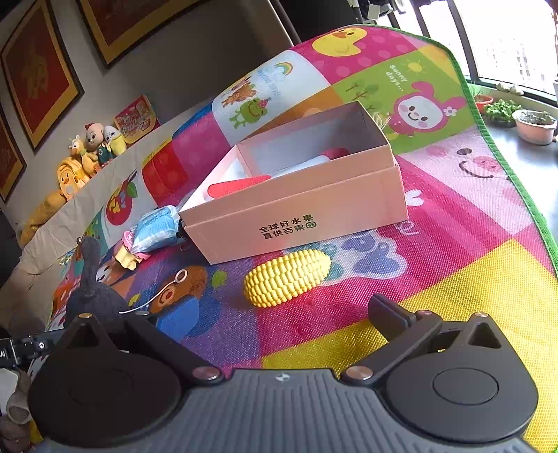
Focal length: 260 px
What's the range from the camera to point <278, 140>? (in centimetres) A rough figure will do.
36 cm.
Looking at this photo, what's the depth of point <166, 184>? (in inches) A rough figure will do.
18 in.
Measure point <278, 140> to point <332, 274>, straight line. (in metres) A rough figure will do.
0.25 m.
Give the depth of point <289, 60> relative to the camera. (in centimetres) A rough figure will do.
41 cm.
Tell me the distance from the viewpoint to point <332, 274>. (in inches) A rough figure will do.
7 in.
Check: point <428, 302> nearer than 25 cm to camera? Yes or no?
Yes.
